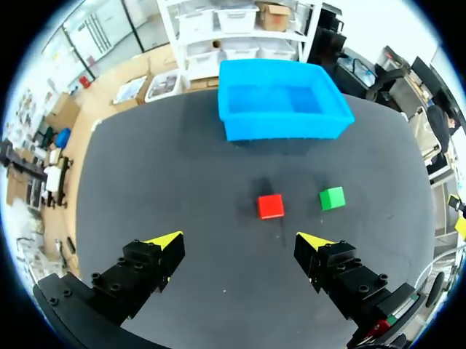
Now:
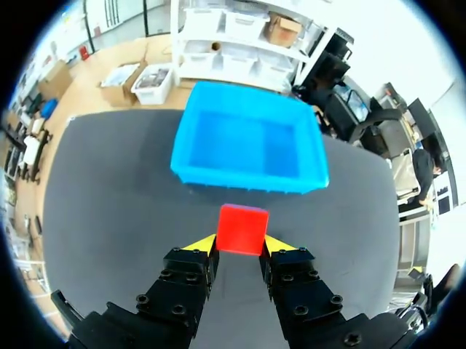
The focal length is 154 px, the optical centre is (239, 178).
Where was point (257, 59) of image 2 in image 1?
[258, 47]
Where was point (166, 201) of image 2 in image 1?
[214, 160]
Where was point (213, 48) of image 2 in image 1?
[214, 46]
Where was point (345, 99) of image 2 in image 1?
[350, 69]
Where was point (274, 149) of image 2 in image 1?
[299, 106]
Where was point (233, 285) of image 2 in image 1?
[292, 232]
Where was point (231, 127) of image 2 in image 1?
[259, 94]
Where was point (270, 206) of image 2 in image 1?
[309, 151]
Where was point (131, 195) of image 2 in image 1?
[178, 163]
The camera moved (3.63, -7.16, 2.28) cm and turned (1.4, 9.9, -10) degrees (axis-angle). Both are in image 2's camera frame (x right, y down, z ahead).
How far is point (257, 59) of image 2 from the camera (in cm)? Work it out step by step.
Same point in image 1: (258, 47)
Lens distortion: too large to triangulate
Depth by eye ≈ 101.7 cm
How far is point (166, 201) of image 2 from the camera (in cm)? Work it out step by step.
Same point in image 1: (214, 160)
Lens distortion: too large to triangulate
Depth by eye ≈ 22.0 cm
